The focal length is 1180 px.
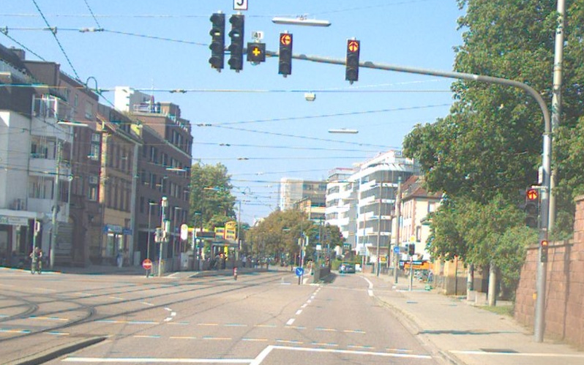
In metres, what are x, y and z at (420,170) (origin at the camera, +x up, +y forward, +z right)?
(0.43, 40.27, 4.38)

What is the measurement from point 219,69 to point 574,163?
40.2 ft

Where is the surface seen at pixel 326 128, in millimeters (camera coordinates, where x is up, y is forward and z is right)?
(2984, 68628, 2029)

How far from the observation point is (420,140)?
3843cm

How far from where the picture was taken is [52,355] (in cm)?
1790

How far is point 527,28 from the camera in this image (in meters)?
36.5

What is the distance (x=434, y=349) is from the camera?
22.2m

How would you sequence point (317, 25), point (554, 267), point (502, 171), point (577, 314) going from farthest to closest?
point (502, 171)
point (317, 25)
point (554, 267)
point (577, 314)

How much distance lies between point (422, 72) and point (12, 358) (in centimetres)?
1163

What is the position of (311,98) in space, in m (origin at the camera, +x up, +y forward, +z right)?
(3.53, 52.83, 0.88)

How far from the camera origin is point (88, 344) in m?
20.4

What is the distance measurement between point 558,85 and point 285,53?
12568 mm

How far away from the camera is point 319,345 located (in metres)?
21.3

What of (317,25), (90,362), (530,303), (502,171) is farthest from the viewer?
(502,171)

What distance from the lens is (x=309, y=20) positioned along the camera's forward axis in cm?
3532

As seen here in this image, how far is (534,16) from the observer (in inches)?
1461

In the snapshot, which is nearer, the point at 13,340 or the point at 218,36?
the point at 13,340

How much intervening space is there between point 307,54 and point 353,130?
43742mm

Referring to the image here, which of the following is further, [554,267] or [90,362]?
[554,267]

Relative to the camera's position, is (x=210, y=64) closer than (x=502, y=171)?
Yes

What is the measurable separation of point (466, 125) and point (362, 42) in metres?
12.5

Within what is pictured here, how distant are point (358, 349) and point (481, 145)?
1644 centimetres

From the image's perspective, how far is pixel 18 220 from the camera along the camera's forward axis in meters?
82.4
